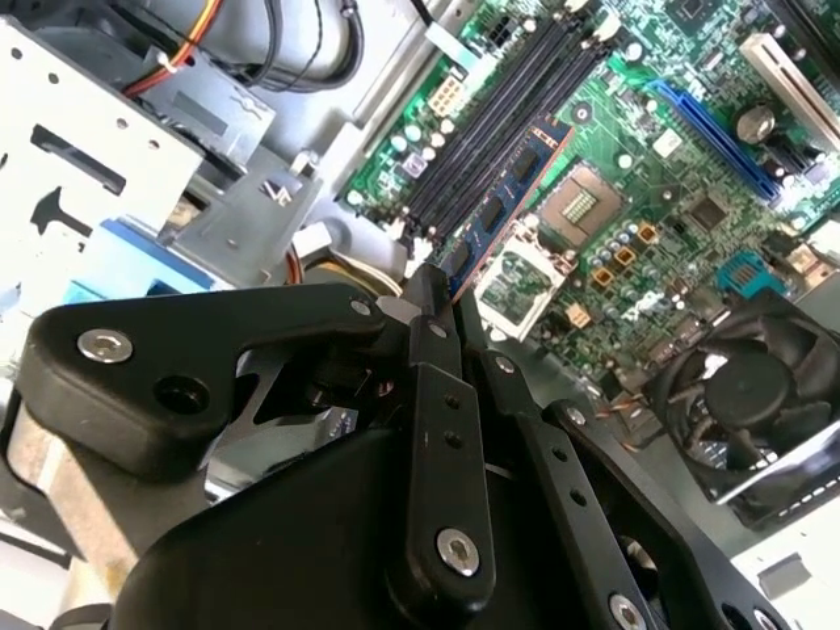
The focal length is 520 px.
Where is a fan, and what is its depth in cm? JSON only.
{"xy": [754, 390], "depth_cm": 26.1}
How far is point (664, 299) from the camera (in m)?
0.349
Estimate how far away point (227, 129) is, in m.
0.252
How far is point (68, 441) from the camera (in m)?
0.066
